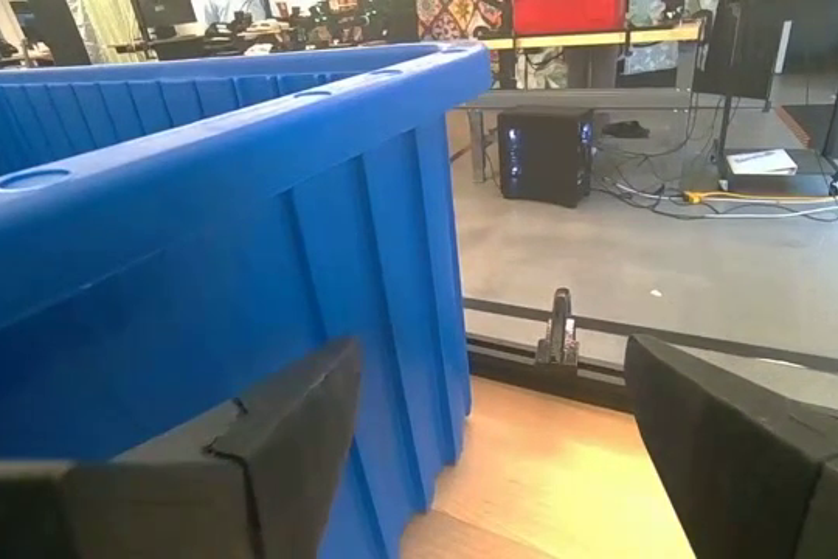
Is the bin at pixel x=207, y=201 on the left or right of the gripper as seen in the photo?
left

